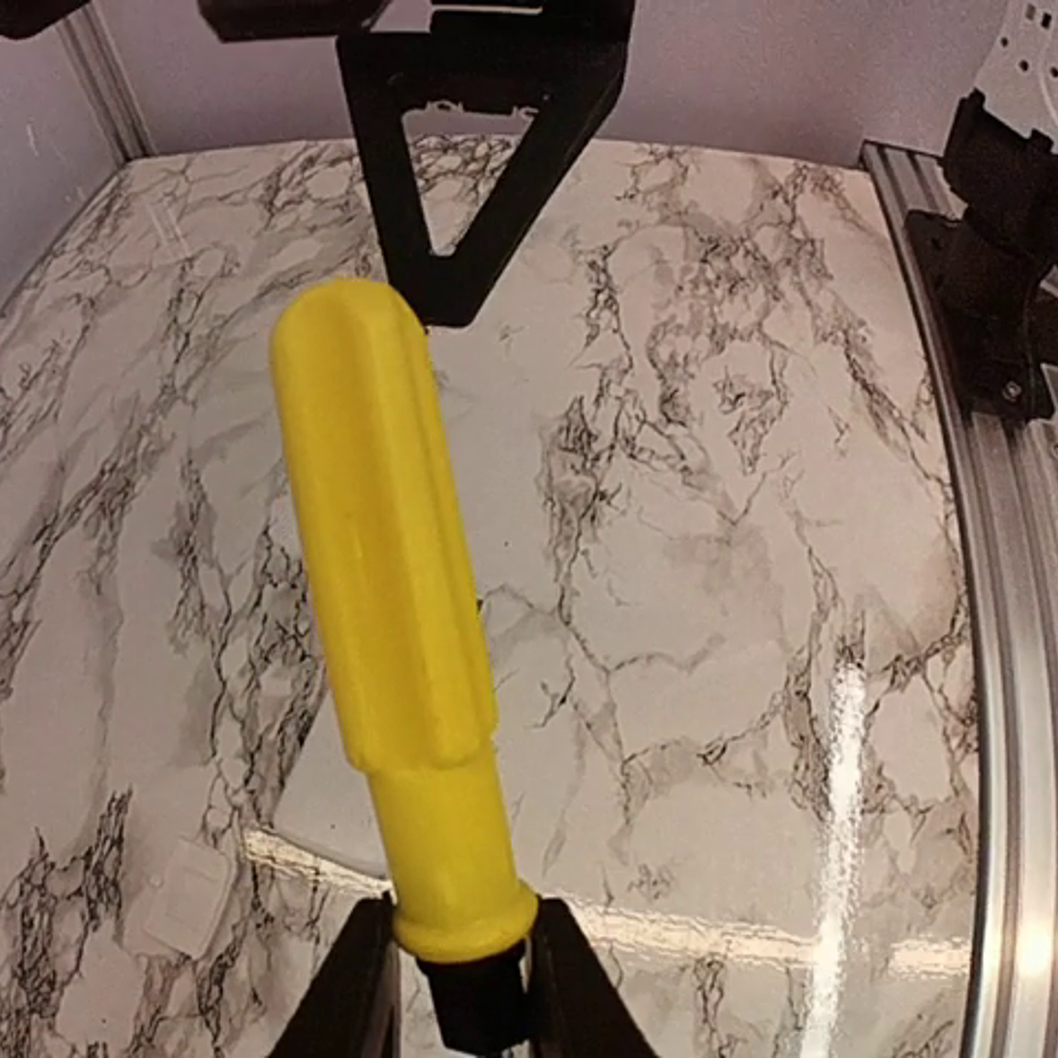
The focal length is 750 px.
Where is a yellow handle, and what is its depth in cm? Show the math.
Location: (355, 386)
Opposite edges: (321, 637), (475, 606)
Size in the image = sqrt((475 - 321)^2 + (637 - 606)^2) = 157 px
Physical size: about 1.7 cm
Distance from the camera = focal length * physical size / size in the image = 750 * 1.7 / 157 = 8.1 cm
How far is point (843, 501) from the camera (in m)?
0.344
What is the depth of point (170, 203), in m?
0.585
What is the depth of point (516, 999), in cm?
8.3
